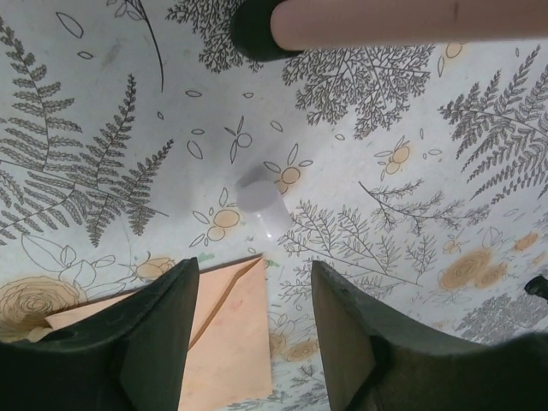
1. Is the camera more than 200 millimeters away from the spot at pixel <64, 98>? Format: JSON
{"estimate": false}
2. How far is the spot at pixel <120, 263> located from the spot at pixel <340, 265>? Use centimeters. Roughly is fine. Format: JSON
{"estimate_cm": 13}
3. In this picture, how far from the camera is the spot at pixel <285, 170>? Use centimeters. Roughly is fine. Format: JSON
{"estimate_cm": 17}
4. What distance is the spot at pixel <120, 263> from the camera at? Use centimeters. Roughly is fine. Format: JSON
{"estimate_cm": 17}
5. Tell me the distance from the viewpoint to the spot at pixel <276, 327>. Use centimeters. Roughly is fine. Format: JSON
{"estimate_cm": 25}
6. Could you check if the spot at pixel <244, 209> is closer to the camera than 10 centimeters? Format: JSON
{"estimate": false}
